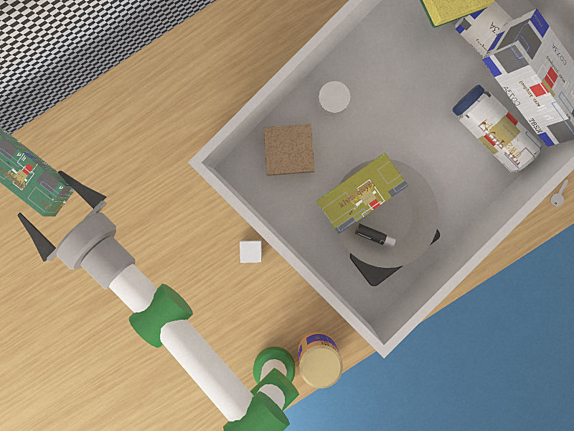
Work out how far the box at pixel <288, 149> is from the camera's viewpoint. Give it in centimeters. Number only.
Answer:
111.7
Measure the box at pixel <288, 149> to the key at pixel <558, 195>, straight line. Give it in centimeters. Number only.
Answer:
46.2
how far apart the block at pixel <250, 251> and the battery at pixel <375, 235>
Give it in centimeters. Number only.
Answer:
20.5
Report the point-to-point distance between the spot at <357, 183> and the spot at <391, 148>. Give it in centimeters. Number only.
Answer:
17.2
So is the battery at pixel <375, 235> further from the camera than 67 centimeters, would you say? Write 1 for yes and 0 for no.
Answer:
1
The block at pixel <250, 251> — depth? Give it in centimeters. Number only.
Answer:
112.2
